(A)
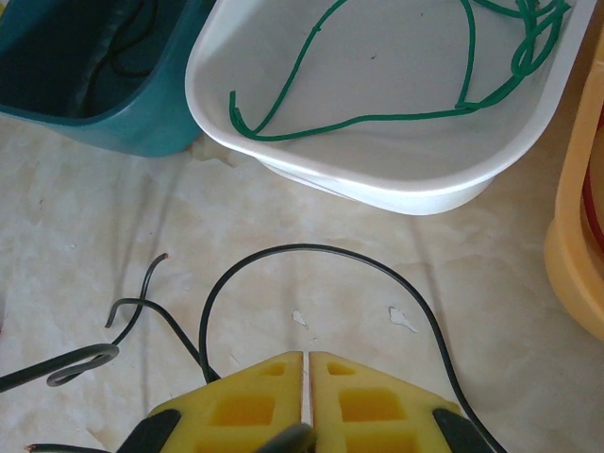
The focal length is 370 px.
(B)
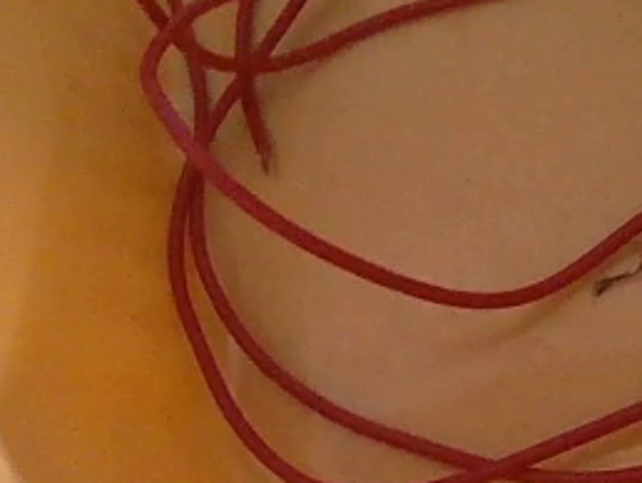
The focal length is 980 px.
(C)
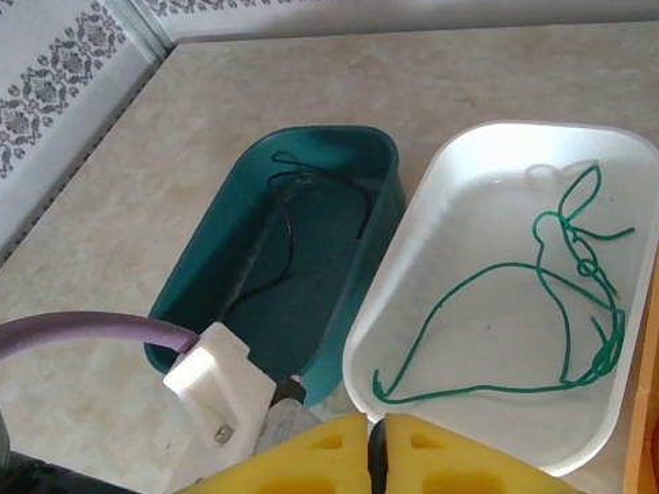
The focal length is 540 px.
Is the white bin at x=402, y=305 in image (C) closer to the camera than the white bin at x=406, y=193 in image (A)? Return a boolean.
False
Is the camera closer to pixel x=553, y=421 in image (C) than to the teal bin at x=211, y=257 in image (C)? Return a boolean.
True
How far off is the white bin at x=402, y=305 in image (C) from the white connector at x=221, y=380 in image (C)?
24.0 centimeters
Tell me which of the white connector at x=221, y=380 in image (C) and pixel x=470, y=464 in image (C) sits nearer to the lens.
Pixel x=470, y=464 in image (C)
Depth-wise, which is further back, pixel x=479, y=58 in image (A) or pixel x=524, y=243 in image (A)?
Pixel x=479, y=58 in image (A)
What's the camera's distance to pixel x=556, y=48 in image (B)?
21.0 centimeters
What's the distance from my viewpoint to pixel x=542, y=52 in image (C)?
51.7 centimeters
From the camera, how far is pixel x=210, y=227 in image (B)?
22.6 centimeters
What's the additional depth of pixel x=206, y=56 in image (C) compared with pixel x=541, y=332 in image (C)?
42.5 centimeters
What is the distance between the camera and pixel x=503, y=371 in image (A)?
16.3 centimeters
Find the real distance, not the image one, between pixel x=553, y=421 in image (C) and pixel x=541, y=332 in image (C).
6.1 centimeters
